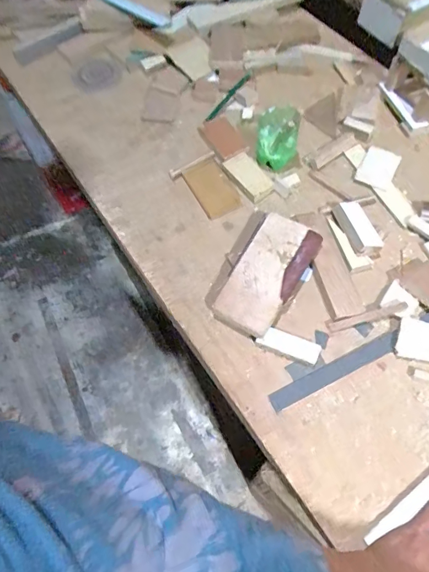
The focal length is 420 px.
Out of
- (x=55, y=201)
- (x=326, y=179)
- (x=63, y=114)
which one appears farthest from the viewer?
(x=55, y=201)

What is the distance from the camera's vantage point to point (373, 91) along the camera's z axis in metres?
0.641

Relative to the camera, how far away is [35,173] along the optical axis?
1420 millimetres

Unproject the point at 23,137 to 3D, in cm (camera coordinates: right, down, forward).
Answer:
(-63.6, -49.4, 139.1)

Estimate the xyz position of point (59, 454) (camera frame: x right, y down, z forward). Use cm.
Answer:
(-8.9, 9.7, 23.9)

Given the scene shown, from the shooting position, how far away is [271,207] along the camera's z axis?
0.581 metres

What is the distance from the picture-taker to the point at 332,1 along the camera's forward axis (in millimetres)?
728

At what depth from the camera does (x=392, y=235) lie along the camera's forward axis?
547 mm

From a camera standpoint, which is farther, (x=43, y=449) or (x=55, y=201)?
(x=55, y=201)

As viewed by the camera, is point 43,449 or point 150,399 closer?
point 43,449

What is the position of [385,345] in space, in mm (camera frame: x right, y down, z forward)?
(198, 69, 484)

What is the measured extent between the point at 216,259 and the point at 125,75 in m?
0.363

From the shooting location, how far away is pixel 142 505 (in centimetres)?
26.2

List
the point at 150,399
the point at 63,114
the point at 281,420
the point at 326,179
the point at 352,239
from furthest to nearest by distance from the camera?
the point at 150,399 → the point at 63,114 → the point at 326,179 → the point at 352,239 → the point at 281,420

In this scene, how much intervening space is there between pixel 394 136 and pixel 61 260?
1.207 meters

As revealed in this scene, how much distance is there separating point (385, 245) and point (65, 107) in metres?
0.564

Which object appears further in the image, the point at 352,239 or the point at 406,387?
the point at 352,239

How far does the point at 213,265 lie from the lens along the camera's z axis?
0.548 meters

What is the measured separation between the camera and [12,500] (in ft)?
0.608

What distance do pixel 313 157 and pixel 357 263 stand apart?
179 mm

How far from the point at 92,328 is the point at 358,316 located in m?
1.067

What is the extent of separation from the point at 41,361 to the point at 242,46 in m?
1.089

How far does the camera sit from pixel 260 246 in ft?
1.687
